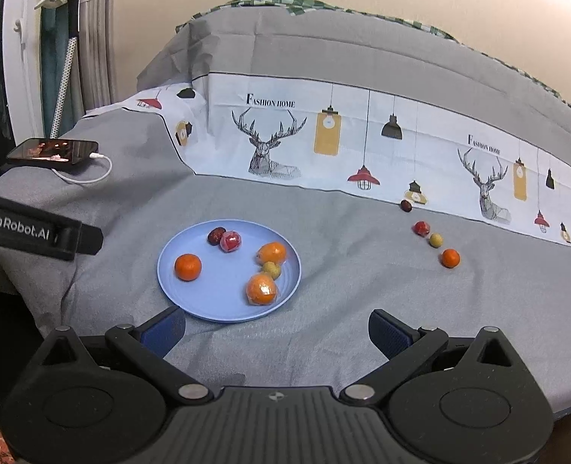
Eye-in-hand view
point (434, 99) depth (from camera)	25 inches
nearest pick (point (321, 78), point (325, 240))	Point (325, 240)
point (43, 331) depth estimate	9 inches
